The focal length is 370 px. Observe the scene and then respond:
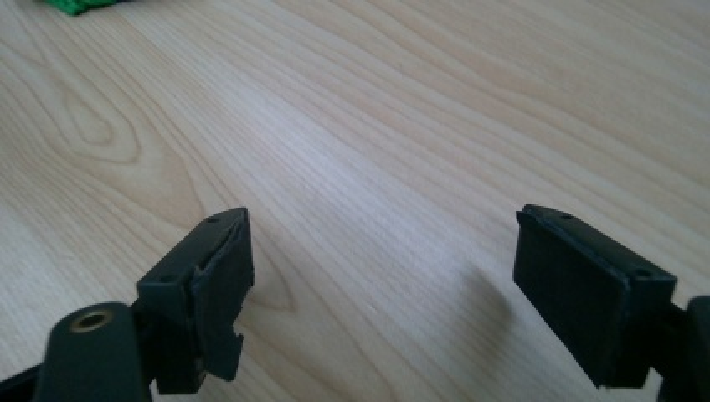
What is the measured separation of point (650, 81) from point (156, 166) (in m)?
0.208

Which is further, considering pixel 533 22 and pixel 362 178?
pixel 533 22

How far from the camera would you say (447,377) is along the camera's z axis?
0.099 metres

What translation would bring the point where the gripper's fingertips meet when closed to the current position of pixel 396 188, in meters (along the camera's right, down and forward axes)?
(0.006, -0.011, 0.015)

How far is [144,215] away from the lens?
118 mm

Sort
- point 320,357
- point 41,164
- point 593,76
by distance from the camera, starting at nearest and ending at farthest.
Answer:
1. point 320,357
2. point 41,164
3. point 593,76

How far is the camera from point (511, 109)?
0.148 metres

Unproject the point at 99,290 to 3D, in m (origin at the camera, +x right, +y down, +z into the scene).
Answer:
(-0.075, 0.026, 0.106)

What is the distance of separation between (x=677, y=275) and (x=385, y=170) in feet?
0.330

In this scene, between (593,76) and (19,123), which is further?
(593,76)

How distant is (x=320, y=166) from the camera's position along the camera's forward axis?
130 mm

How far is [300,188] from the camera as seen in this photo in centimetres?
12.6

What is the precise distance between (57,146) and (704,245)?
22.8cm

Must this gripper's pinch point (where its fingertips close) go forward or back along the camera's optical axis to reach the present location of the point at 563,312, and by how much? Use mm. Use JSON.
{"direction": "back", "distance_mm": 37}

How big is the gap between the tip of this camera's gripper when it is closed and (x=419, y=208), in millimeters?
18

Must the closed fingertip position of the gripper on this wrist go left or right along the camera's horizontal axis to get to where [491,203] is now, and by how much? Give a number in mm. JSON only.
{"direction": "right", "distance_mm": 39}

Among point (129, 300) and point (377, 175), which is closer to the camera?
point (129, 300)

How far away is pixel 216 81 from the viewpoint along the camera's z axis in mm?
148

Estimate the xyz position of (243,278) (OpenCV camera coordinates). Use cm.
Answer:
(-2.6, 1.8, 8.5)

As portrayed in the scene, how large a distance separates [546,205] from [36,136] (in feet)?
0.606

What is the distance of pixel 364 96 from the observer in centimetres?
14.7

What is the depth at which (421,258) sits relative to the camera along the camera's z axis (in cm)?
11.5

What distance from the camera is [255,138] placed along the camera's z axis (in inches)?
5.31

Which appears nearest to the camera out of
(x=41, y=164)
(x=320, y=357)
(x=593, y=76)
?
(x=320, y=357)

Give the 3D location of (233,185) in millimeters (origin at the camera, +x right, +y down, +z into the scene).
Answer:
(-41, -5, 125)

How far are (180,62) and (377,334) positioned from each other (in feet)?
0.439

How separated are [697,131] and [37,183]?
24.9 cm
